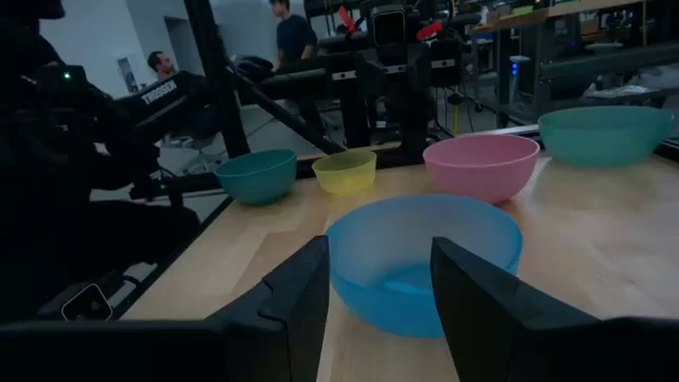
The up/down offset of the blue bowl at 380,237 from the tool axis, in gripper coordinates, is 12 centimeters down.
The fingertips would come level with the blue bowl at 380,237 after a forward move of 23 centimeters.
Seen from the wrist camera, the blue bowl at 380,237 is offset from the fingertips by 3 centimeters right.
